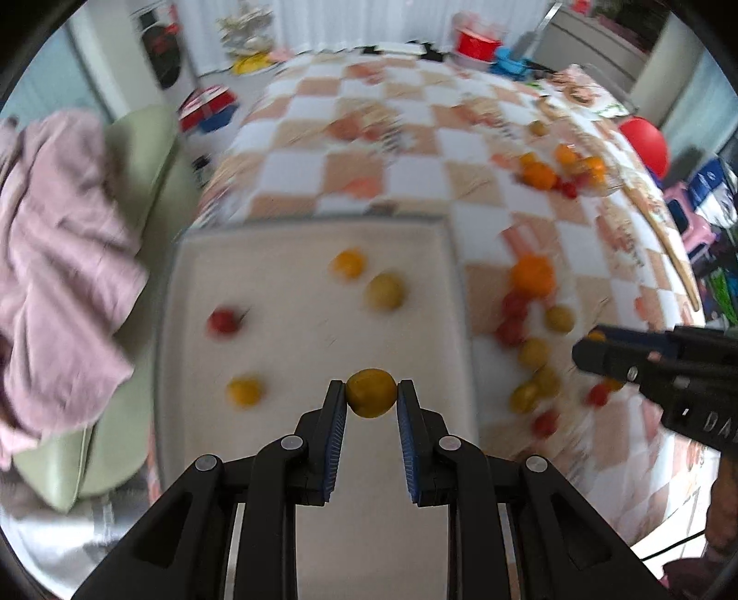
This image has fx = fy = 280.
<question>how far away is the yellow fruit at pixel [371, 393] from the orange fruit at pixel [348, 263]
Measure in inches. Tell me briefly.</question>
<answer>Straight line: 4.3 in.</answer>
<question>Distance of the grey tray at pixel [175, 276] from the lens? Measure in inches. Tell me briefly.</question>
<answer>The camera is 7.0 in from the grey tray at pixel [175, 276].</answer>
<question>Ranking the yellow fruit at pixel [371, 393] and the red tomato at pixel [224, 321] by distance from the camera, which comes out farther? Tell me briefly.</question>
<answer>The red tomato sits farther back.</answer>
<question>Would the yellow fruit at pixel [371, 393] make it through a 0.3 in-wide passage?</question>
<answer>no</answer>
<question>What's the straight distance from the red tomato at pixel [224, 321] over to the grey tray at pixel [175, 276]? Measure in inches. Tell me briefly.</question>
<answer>My estimate is 2.4 in.</answer>
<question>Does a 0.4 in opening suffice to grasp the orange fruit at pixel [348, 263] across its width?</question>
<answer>no</answer>
